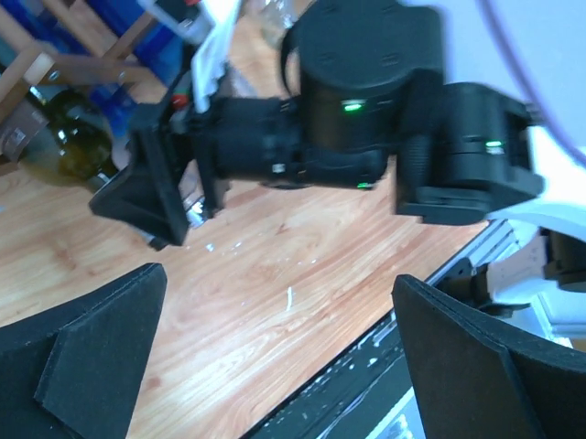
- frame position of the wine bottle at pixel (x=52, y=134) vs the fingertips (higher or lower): higher
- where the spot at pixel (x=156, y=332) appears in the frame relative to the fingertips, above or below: below
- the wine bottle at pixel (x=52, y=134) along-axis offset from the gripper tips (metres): 0.141
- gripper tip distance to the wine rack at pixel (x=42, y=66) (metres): 0.193
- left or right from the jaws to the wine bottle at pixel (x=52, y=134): left
